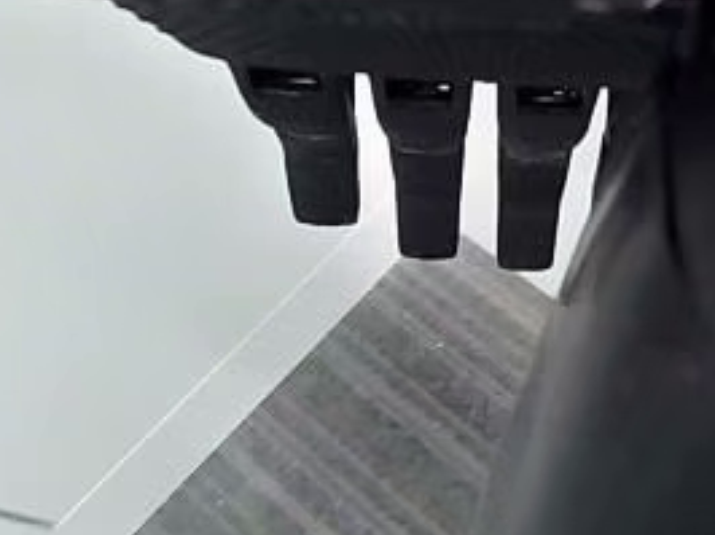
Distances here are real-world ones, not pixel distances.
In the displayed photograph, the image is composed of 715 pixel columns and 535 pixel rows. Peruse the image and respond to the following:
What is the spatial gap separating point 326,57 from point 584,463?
0.05 m

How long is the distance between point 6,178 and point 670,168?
0.47m

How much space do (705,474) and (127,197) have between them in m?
0.52

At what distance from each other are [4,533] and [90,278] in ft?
0.75

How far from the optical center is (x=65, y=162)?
49.4 centimetres

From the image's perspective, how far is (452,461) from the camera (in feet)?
2.55

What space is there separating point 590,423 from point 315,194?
9.7 centimetres

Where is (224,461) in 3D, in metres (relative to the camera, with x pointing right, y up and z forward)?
(-0.122, -0.186, 0.839)

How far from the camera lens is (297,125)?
0.12m

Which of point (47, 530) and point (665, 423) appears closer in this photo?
point (665, 423)

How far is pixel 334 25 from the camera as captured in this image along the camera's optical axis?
7.4 centimetres

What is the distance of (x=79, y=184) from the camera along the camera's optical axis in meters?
0.51

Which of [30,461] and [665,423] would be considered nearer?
[665,423]

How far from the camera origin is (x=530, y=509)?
2.61 inches

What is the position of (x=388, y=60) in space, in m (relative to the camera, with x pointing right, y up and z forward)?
(0.003, 0.020, 0.081)

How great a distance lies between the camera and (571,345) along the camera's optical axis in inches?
2.51

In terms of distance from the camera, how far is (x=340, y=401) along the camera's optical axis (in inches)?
32.69

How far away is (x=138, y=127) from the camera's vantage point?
515 millimetres

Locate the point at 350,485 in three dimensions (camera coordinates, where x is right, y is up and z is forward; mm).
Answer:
(-4, -205, 795)
